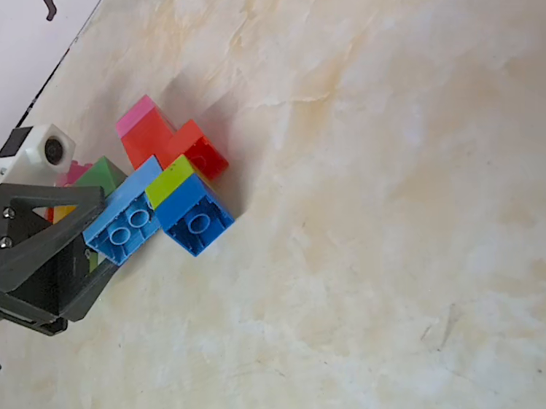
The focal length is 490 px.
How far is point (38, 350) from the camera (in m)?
0.536
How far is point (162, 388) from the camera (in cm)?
33.7
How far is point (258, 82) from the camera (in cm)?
30.6
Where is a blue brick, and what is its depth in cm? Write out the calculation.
Position in the image: (125, 223)
Opposite edges: (112, 192), (153, 233)
Span in the image = √((153 − 112)² + (233 − 192)²) = 58 px
True span ≈ 3.6 cm
Depth = focal length × true span ÷ span in the image = 490 × 3.6 ÷ 58 = 30.4 cm
